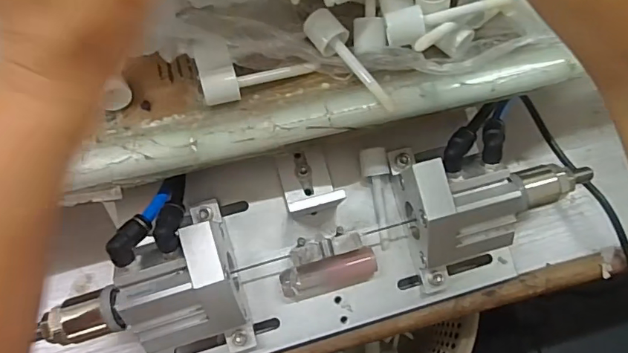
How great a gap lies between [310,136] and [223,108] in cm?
5.8

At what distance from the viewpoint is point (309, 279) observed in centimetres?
33.6

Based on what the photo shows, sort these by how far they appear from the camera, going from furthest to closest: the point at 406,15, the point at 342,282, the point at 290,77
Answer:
1. the point at 342,282
2. the point at 290,77
3. the point at 406,15

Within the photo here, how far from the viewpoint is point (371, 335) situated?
34.8 centimetres

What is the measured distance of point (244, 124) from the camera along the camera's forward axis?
0.28m

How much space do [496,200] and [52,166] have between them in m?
0.24

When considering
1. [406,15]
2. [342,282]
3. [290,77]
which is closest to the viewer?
[406,15]

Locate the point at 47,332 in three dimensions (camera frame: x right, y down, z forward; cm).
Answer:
(-16.3, 9.6, 29.0)

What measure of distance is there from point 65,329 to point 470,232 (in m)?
0.27

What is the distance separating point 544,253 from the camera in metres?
0.37

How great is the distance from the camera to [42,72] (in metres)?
0.17

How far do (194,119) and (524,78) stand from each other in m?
0.21

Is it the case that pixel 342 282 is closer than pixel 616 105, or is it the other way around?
pixel 616 105

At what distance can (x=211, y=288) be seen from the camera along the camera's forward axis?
278 mm

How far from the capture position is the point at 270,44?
0.944 feet

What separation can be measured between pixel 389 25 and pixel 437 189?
0.339 ft

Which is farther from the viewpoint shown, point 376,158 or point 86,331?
point 376,158

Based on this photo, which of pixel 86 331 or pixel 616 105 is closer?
pixel 616 105

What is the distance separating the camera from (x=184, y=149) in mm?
280

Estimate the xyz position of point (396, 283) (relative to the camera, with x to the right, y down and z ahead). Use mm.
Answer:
(62, 80, 345)

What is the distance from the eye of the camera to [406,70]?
0.963ft

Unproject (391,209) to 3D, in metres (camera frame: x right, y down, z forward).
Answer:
(0.060, 0.026, 0.354)

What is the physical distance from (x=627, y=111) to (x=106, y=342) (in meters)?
0.38
